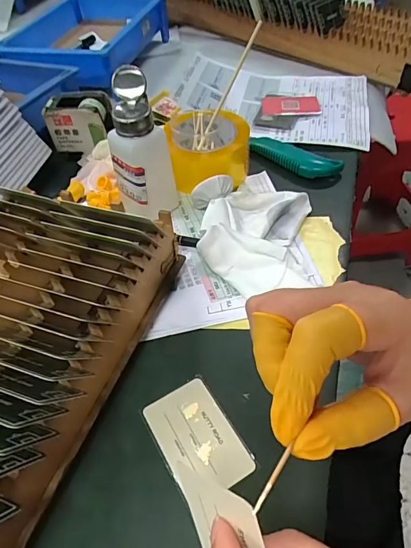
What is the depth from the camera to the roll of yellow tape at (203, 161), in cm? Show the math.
Edge pixels: (165, 131), (250, 131)
True size parallel to the image plane ≈ 10.7 cm
Size in pixels = 250 - 165 = 85 px
Focal length ≈ 400 px
Depth = focal length * true size / size in pixels = 400 * 10.7 / 85 = 50.4 cm
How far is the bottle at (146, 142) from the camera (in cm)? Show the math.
Edge pixels: (121, 65), (154, 220)
True size parallel to the image plane ≈ 16.9 cm
Size in pixels = sqrt((154 - 121)^2 + (220 - 65)^2) = 158 px
Depth = focal length * true size / size in pixels = 400 * 16.9 / 158 = 42.8 cm
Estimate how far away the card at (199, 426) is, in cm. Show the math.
Edge pixels: (172, 391), (228, 488)
True size parallel to the image plane ≈ 8.6 cm
Size in pixels = sqrt((228 - 172)^2 + (488 - 391)^2) = 112 px
Depth = focal length * true size / size in pixels = 400 * 8.6 / 112 = 30.7 cm
